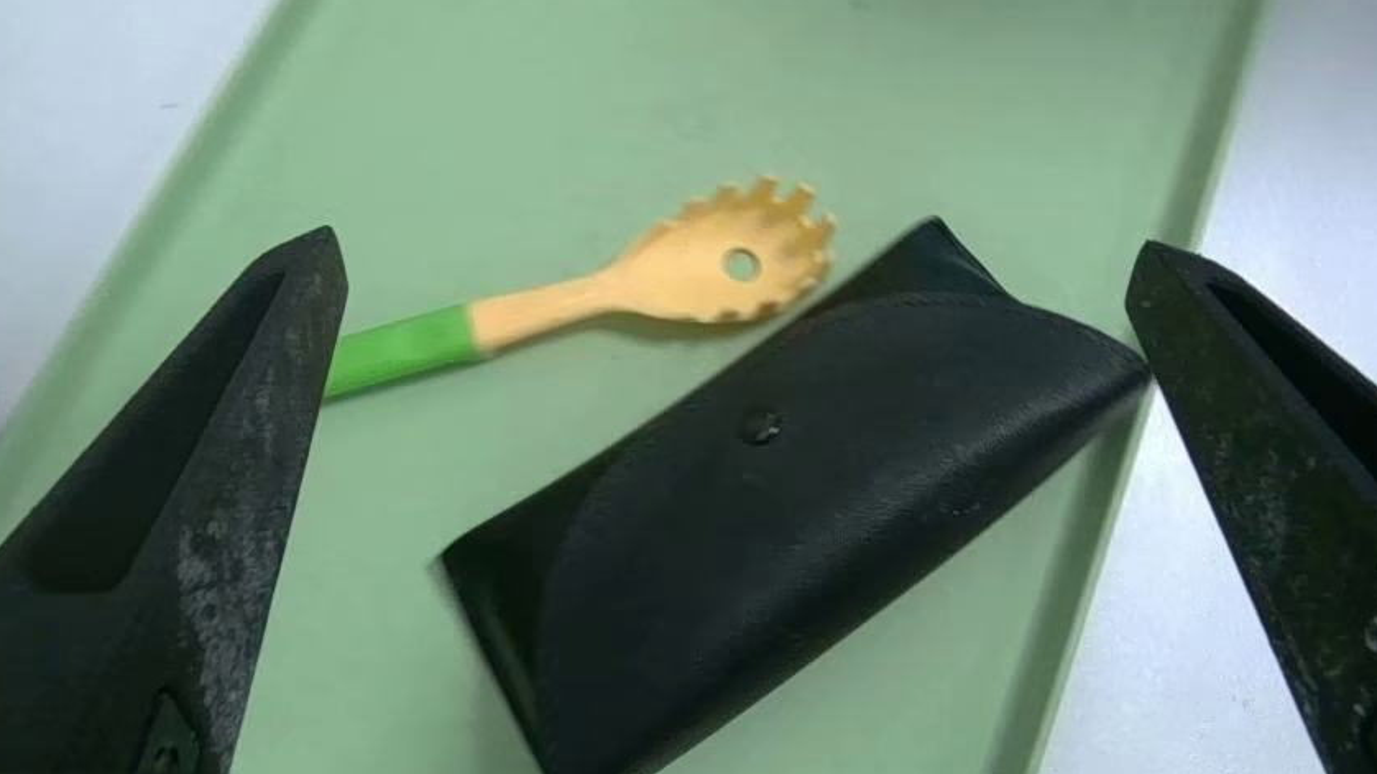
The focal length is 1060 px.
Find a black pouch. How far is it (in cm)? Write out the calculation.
Pixel: (830, 508)
Endpoints: (503, 692), (1057, 314)
Apparent size = sqrt((1057 - 503)^2 + (692 - 314)^2) = 671 px
Actual size: about 16.1 cm
Depth = focal length * actual size / apparent size = 1060 * 16.1 / 671 = 25.4 cm
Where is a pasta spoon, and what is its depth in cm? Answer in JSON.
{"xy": [697, 271], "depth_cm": 28.5}
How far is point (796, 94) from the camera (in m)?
0.316
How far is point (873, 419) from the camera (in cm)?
25.0
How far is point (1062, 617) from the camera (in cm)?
27.4
